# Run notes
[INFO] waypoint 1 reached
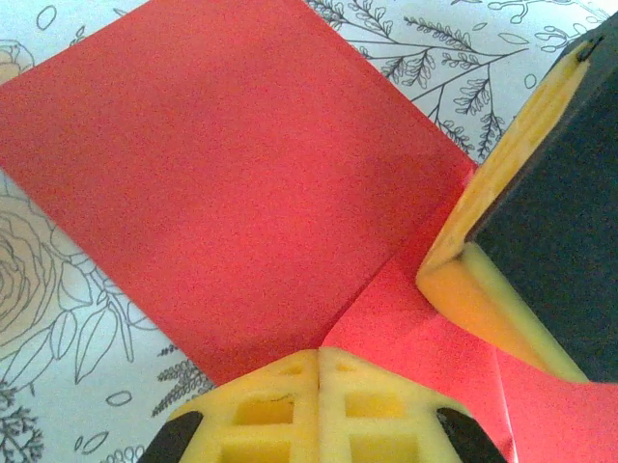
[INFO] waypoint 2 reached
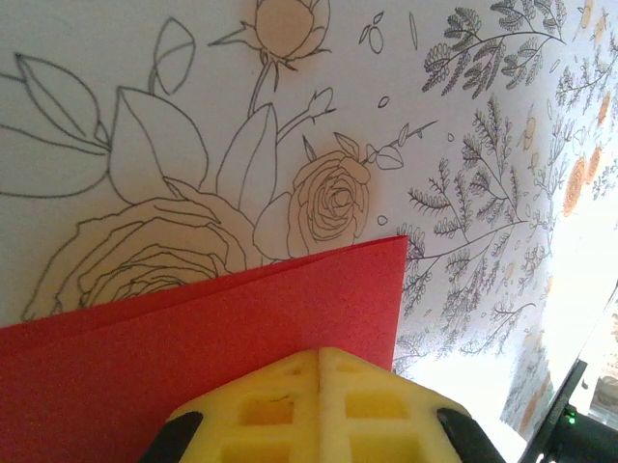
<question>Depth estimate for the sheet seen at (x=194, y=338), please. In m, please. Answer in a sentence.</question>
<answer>From the viewpoint of this photo, the sheet seen at (x=194, y=338) is 0.068 m away.</answer>
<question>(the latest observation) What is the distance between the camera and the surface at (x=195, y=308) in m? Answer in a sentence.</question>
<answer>Seen from the camera, the surface at (x=195, y=308) lies at a depth of 0.067 m.</answer>
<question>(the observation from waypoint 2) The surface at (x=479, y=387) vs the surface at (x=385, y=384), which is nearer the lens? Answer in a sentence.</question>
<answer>The nearer to the camera, of the surface at (x=479, y=387) and the surface at (x=385, y=384), is the surface at (x=385, y=384).</answer>
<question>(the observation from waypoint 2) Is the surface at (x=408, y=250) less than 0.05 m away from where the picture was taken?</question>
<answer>no</answer>
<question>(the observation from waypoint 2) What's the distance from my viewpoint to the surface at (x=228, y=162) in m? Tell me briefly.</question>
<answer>The depth of the surface at (x=228, y=162) is 0.065 m.</answer>
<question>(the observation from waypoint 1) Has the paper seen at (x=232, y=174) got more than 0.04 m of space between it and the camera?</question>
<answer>yes</answer>
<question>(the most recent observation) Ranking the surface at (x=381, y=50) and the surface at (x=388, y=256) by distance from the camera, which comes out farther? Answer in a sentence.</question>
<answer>From the camera's viewpoint, the farther of the surface at (x=381, y=50) and the surface at (x=388, y=256) is the surface at (x=388, y=256).</answer>
